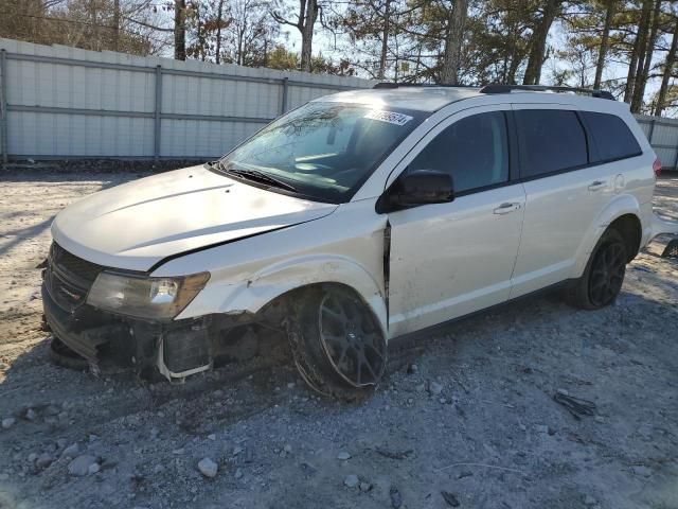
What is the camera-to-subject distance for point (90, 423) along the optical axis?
3.26 m

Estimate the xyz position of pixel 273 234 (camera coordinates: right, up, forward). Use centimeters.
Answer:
(-34, 10, 322)

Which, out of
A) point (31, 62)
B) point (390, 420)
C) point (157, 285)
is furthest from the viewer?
point (31, 62)

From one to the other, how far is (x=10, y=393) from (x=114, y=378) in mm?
550

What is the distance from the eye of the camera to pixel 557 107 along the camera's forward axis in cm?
496

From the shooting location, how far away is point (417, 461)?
10.5ft

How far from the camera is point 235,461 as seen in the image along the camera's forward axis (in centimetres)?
306

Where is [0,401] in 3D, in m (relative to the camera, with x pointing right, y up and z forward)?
(-1.83, -0.80, 3.38)

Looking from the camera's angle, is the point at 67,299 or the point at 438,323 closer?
the point at 67,299

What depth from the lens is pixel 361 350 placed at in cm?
362

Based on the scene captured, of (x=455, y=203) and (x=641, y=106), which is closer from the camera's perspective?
(x=455, y=203)

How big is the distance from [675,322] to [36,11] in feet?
80.2

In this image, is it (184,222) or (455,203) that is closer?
(184,222)

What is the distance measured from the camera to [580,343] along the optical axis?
194 inches

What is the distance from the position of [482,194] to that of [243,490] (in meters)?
2.41

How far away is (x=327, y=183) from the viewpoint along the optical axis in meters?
3.71

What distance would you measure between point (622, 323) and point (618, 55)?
28.9 m

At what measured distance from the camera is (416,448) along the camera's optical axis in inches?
131

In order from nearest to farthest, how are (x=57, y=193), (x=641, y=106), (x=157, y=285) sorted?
(x=157, y=285)
(x=57, y=193)
(x=641, y=106)

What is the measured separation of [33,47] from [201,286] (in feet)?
36.5

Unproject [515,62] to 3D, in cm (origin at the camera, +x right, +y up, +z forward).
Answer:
(682, 744, 2416)

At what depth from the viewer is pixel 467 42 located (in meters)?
23.7

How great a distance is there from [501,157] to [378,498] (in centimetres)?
251
